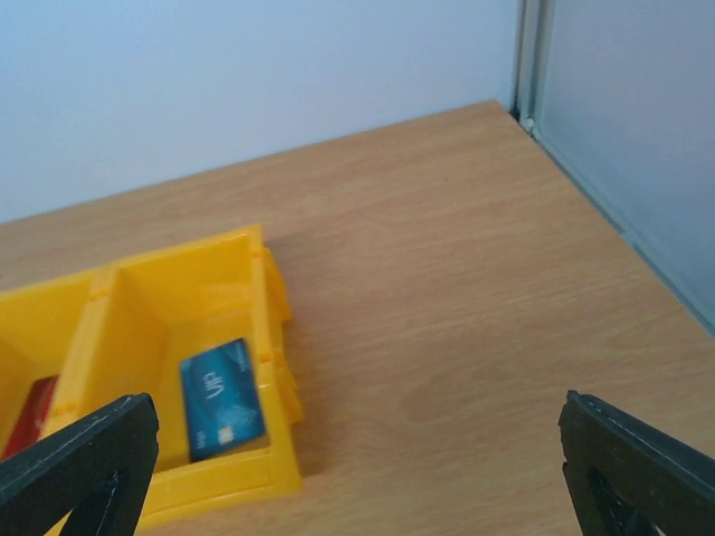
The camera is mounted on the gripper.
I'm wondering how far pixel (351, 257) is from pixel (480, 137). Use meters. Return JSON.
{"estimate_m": 0.225}

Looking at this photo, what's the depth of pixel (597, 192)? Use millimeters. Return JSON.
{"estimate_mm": 445}

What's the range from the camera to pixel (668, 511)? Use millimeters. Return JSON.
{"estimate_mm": 63}

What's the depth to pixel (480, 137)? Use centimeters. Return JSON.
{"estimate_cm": 50.1}

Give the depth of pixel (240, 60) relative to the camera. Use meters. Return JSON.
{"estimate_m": 0.480}

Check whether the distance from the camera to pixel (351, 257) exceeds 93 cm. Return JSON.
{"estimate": false}

